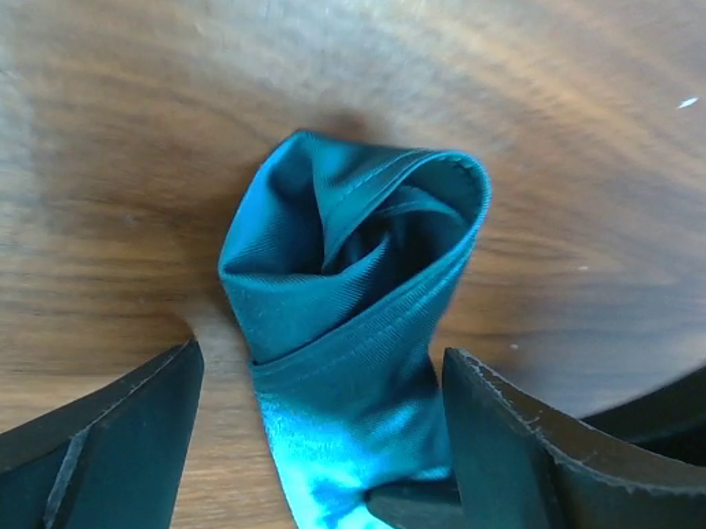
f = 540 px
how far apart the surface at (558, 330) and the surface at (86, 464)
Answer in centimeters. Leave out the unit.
17.0
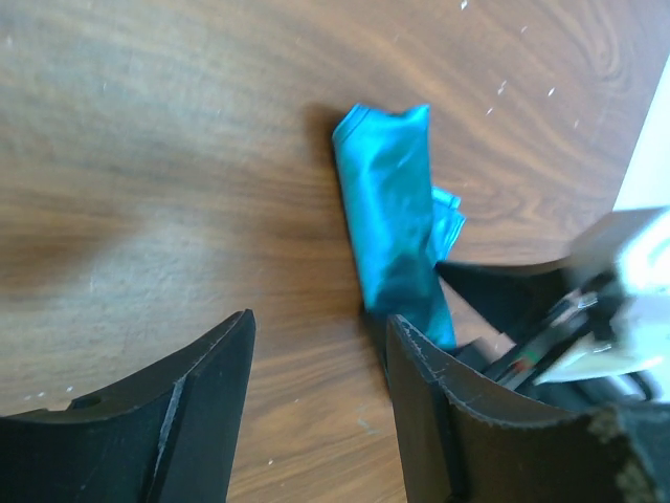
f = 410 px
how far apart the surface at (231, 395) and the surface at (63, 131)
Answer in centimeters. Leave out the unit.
11.4
